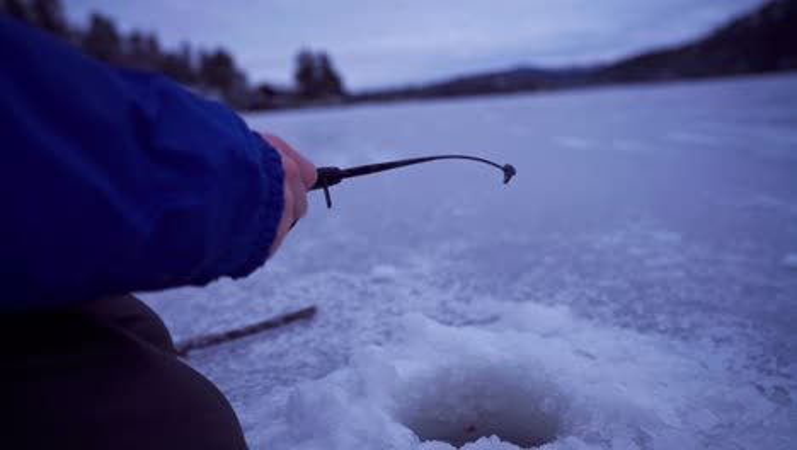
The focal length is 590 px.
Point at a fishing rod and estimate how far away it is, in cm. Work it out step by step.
Position in the image: (389, 166)
Edge pixels: (315, 181), (510, 164)
Size in pixels = sqrt((510 - 315)**2 + (181 - 164)**2) = 196 px
Real size ~ 20.0 cm
Distance = focal length * real size / size in pixels = 590 * 20.0 / 196 = 60.2 cm
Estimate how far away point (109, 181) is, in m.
0.392
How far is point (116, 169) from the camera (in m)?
0.396
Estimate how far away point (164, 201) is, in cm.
41.0
